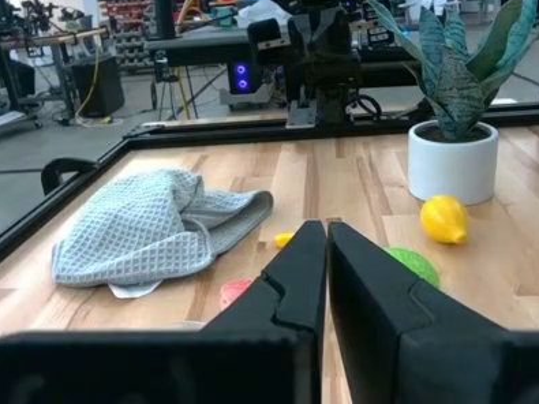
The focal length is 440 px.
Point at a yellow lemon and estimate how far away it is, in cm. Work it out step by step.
Position in the image: (442, 212)
Edge pixels: (444, 195), (444, 242)
Span in the image = 242 − 195 = 47 px
Real span ≈ 4.4 cm
Depth = focal length × real span ÷ span in the image = 440 × 4.4 ÷ 47 = 41.2 cm
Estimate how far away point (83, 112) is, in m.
3.690
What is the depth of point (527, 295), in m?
0.350
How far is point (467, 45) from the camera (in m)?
0.471
